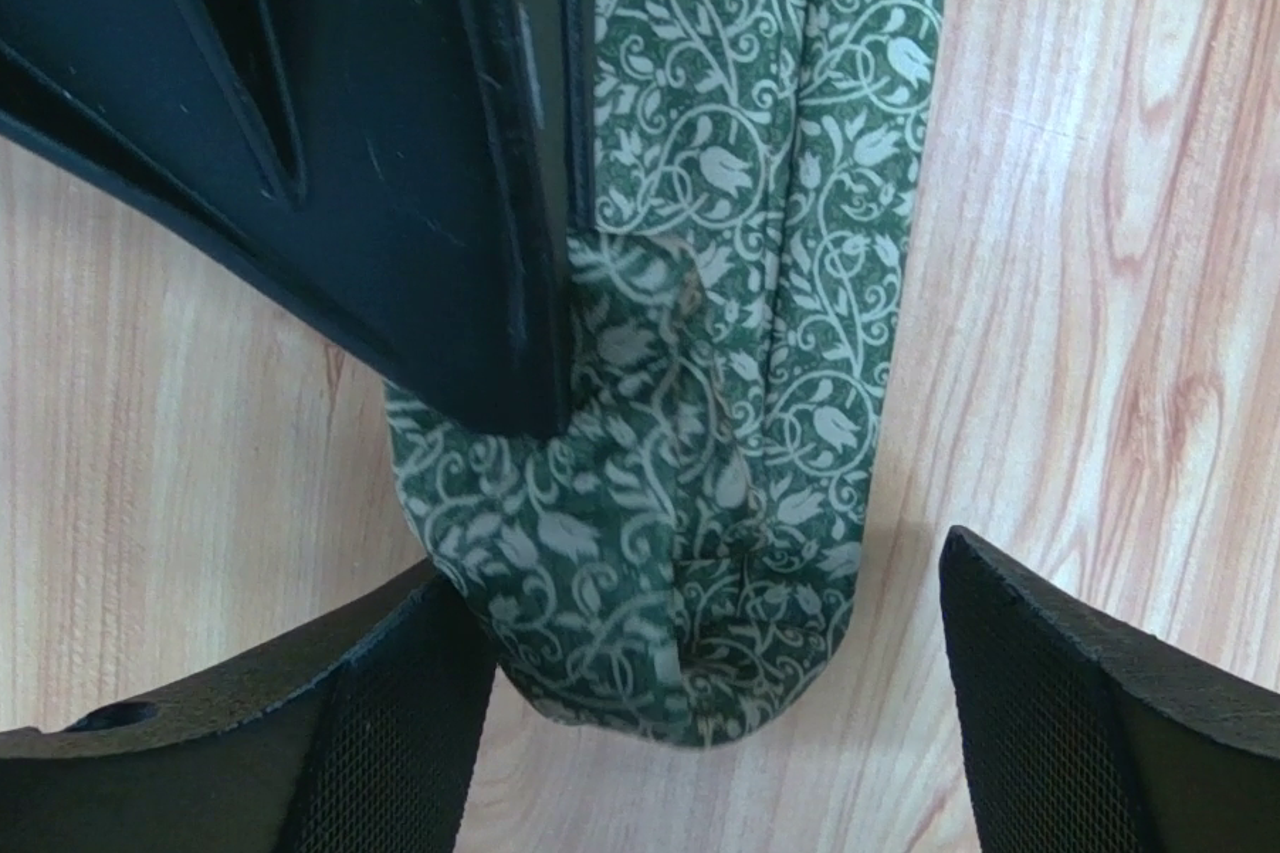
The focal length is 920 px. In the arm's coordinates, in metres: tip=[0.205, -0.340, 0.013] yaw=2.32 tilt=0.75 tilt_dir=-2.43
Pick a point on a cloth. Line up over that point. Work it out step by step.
Cloth: at (640, 542)
Where the gripper would land: (721, 550)
Offset right in the picture: about -0.010 m
Offset up in the picture: about 0.012 m
Picture right, in the arm's axes = (cos(yaw), sin(yaw)) = (cos(2.32), sin(2.32)) = (-0.681, 0.732)
Picture up, in the arm's axes = (-sin(yaw), cos(yaw)) = (-0.732, -0.681)
Move = offset right * picture right + offset up * picture up = -0.010 * (-0.681, 0.732) + 0.012 * (-0.732, -0.681) = (-0.002, -0.015) m
Target = tip + move = (0.205, -0.340) + (-0.002, -0.015) = (0.203, -0.355) m
Length of the move = sqrt((-0.002)^2 + (-0.015)^2) = 0.015 m
Already lined up (within 0.02 m)? 0.015 < 0.02, so yes
